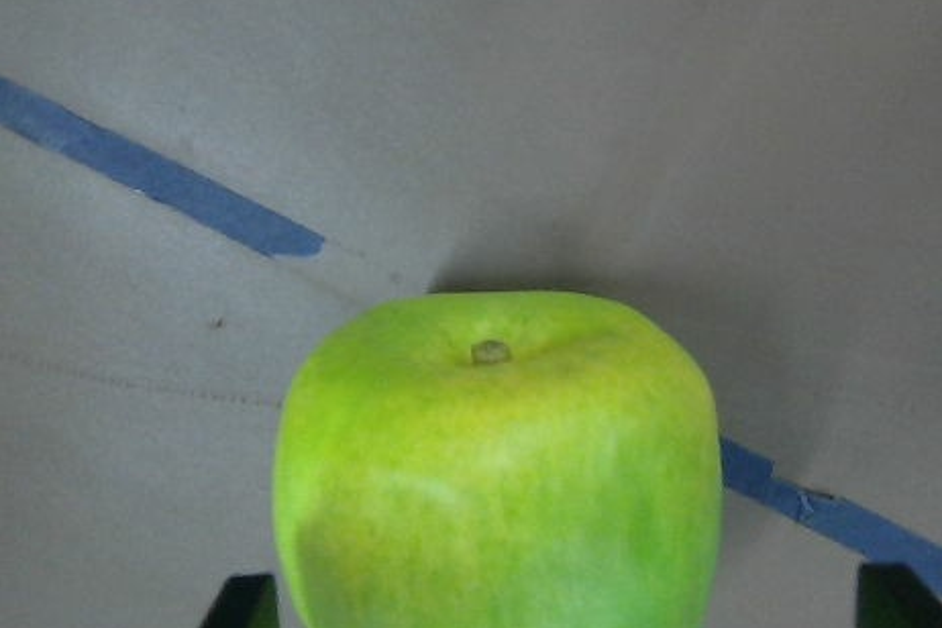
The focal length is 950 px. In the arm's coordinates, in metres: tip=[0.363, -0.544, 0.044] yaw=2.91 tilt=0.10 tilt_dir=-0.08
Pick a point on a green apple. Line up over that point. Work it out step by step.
Green apple: at (498, 492)
Going straight down, the gripper lands at: (561, 590)
Gap right in the image ≈ -0.008 m
Gap up in the image ≈ 0.025 m
Image right, in the arm's axes = (cos(yaw), sin(yaw)) = (cos(2.91), sin(2.91)) = (-0.973, 0.230)
Image up, in the arm's axes = (-sin(yaw), cos(yaw)) = (-0.230, -0.973)
Move = gap right × image right + gap up × image up = -0.008 × (-0.973, 0.230) + 0.025 × (-0.230, -0.973) = (0.002, -0.026) m
Target = tip + move = (0.363, -0.544) + (0.002, -0.026) = (0.365, -0.570) m
Length of the move = √(0.002² + (-0.026)²) = 0.026 m
Lined up before the move (within 0.02 m)? 0.026 ≥ 0.02, so no
